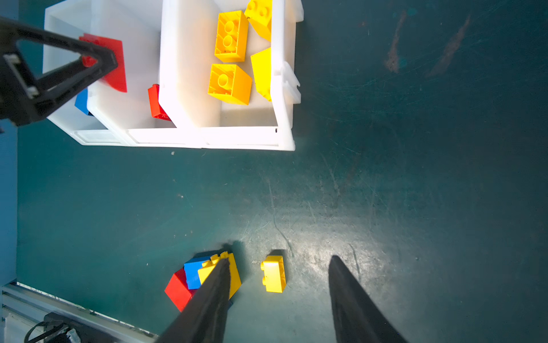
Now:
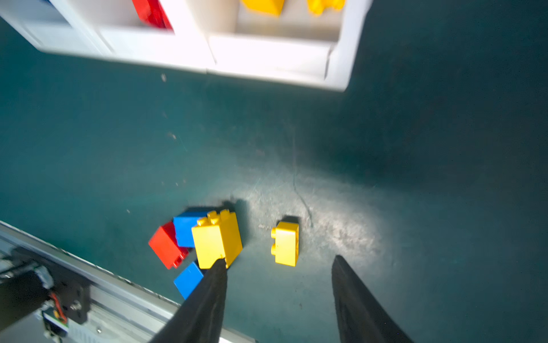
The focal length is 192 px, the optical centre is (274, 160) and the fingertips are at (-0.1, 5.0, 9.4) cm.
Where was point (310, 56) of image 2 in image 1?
[265, 133]
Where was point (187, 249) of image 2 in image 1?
[195, 290]
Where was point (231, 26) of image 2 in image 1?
[217, 115]
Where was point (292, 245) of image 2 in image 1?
[277, 274]
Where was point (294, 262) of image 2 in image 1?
[281, 289]
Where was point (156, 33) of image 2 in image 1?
[166, 129]
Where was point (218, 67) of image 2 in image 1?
[209, 146]
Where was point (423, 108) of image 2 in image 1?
[353, 154]
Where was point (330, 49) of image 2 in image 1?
[276, 129]
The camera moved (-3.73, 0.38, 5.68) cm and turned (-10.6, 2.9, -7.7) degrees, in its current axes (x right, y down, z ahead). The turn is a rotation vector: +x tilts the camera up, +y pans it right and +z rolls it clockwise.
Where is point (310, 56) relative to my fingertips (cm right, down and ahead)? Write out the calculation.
Same point in image 1: (265, 133)
Lens distortion: small
Corrected for the turn = (265, 133) rotated by (10.6, -2.9, 7.7) degrees = (261, 94)
Parallax in x = 261 - 310 = -49 px
Pixels from centre = 261 - 274 = -13 px
Depth = (focal length * move right - pixels from centre * move ahead) / parallax = (192 * (-3.73) - (-13) * 5.68) / (-49) = (-716.16 - (-73.84)) / (-49) = -642.32 / (-49) = 13.1 cm
Right of the camera ≈ 2.4 cm
Down from the camera ≈ -6.6 cm
From the fingertips = (right, down, depth) - fingertips = (2.4, -6.6, 13.1) - (-0.1, 5.0, 9.4) = (2.5, -11.6, 3.7) cm
If I closed now, would that point be between the fingertips? no
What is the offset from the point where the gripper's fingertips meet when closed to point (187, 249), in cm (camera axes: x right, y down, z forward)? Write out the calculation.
Same point in image 1: (195, 290)
Lens distortion: small, but non-square pixels can throw off triangulation
Depth ≈ 22.3 cm
Right of the camera ≈ -10.2 cm
Down from the camera ≈ 9.7 cm
From the fingertips = (right, down, depth) - fingertips = (-10.2, 9.7, 22.3) - (-0.1, 5.0, 9.4) = (-10.1, 4.7, 12.9) cm
If I closed now, would that point be between the fingertips? no
